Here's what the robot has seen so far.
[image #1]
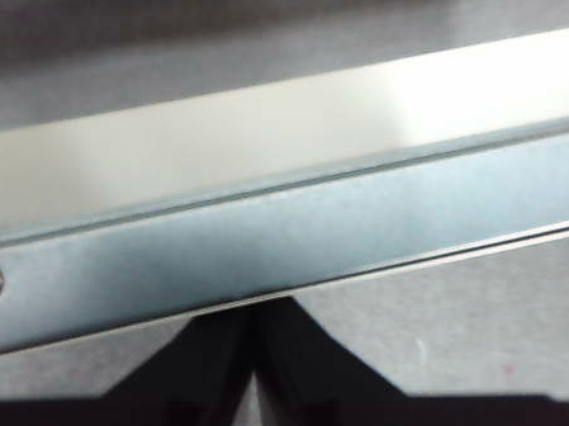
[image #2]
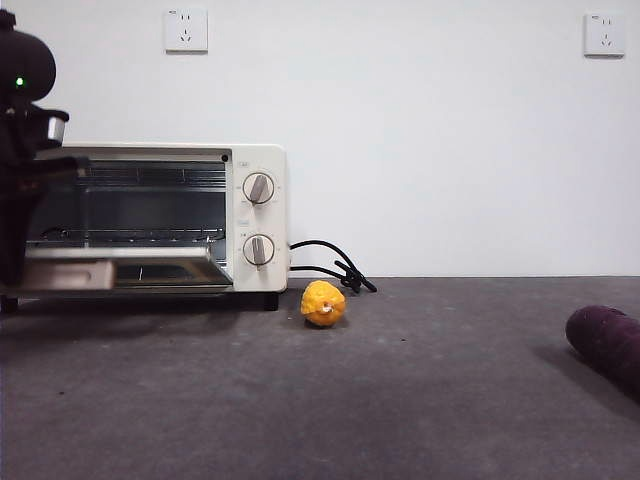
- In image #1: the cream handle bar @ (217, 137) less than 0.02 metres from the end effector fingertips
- No
